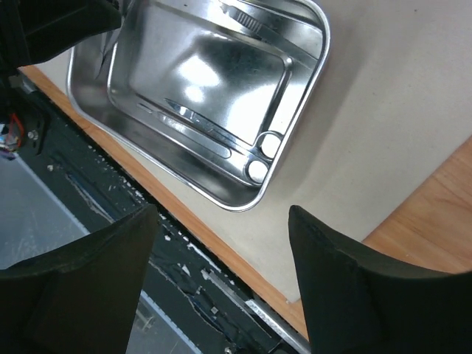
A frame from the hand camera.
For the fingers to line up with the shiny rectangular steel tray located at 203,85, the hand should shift 2 cm left.
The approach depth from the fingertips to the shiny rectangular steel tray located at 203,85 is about 16 cm.
